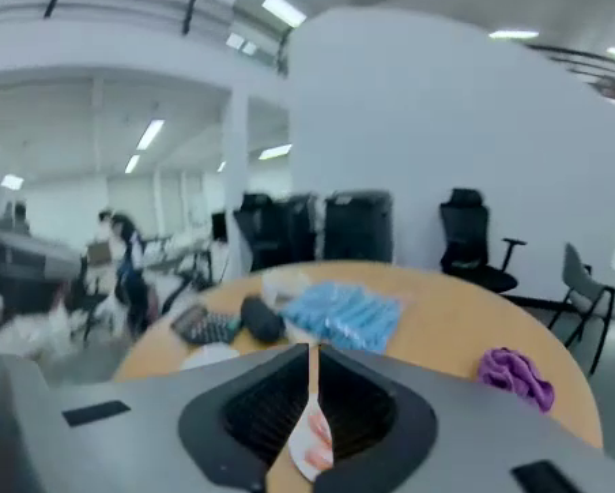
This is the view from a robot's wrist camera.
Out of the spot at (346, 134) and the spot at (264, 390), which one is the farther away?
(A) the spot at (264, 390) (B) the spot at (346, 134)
B
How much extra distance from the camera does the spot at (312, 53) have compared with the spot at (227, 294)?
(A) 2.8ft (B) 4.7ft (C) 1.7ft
B
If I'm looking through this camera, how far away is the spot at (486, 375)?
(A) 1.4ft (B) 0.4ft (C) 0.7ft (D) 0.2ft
C
